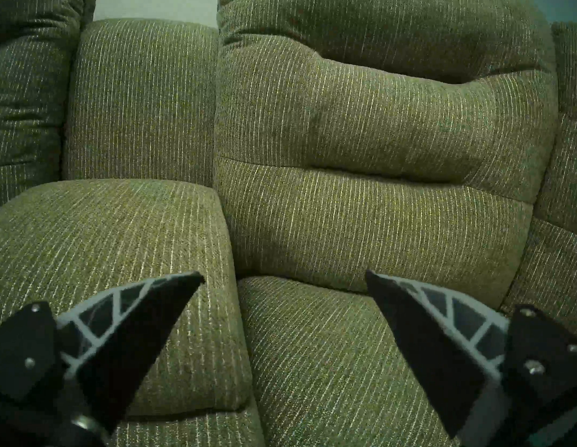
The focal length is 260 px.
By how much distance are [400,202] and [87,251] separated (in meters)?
0.437

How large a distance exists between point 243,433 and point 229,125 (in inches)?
16.73

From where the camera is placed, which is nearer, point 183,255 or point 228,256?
point 183,255

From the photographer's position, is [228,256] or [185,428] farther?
[228,256]

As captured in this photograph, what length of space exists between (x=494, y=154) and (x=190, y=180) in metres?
0.558

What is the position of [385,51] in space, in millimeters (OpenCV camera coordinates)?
(176, -307, 424)

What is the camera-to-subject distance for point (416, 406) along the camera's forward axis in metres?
0.265

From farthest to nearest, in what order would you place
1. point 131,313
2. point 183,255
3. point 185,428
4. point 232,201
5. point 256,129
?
point 232,201
point 256,129
point 183,255
point 185,428
point 131,313

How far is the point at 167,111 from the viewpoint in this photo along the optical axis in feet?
1.547

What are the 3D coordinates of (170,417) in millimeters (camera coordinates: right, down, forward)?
(-90, 153, 183)

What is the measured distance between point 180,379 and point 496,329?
0.609ft

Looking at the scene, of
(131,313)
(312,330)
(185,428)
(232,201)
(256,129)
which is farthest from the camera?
(232,201)

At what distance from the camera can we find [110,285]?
0.601ft

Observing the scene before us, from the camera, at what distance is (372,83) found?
1.335ft

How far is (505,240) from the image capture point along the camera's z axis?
16.58 inches

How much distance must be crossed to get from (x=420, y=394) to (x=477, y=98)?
46.1cm

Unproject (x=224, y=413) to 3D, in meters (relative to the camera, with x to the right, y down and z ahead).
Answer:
(-0.050, 0.152, 0.195)

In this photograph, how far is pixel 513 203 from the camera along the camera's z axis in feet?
1.346

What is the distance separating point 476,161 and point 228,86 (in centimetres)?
44.5

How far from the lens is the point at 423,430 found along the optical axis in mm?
238

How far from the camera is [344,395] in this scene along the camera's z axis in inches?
10.64

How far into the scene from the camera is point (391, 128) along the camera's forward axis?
16.17 inches
